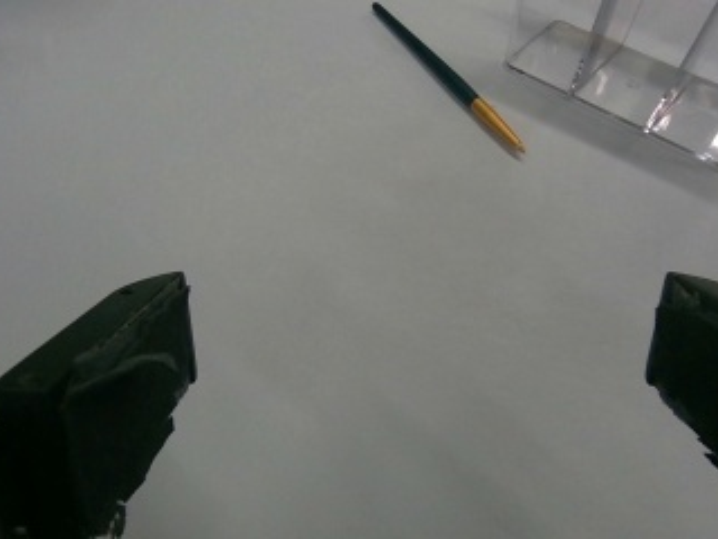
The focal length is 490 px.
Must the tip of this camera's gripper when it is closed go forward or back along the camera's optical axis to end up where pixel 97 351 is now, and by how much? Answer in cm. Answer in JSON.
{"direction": "back", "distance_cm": 4.6}

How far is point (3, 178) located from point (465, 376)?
0.793ft

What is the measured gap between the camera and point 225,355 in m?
0.188

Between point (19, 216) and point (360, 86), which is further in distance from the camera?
point (360, 86)

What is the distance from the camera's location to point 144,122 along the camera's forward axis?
26.1 cm

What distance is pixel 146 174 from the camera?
241 millimetres

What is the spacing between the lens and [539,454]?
160mm

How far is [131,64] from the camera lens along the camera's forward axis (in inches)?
11.35

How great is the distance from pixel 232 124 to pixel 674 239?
21.6 cm

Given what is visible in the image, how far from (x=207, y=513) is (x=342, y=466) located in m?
0.046

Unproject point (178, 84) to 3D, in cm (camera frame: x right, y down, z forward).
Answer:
(-10.1, -10.4, 27.6)

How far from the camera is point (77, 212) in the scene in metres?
0.231

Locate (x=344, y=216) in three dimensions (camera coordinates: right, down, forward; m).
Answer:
(-0.006, -0.024, 0.219)

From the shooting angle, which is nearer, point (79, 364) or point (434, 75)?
point (79, 364)

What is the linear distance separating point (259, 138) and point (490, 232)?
0.125 m

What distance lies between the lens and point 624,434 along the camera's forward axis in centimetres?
16.1

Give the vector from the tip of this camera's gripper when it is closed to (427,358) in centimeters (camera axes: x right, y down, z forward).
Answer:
(1.3, 2.5, 6.9)

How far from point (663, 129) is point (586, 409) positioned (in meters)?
0.147

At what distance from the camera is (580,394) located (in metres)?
0.169

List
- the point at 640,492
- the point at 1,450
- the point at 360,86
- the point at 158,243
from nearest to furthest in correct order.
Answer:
1. the point at 1,450
2. the point at 640,492
3. the point at 158,243
4. the point at 360,86

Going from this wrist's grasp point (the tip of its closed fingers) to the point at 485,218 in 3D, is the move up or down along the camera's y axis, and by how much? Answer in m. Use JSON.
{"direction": "up", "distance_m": 0.031}

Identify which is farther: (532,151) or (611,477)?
(532,151)

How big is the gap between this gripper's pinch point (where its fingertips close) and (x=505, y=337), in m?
0.085

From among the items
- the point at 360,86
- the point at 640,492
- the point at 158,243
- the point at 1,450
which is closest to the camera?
the point at 1,450

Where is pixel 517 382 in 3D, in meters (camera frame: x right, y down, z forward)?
(0.057, 0.041, 0.173)

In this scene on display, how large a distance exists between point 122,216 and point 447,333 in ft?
0.516

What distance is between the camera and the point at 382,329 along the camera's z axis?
18.9cm
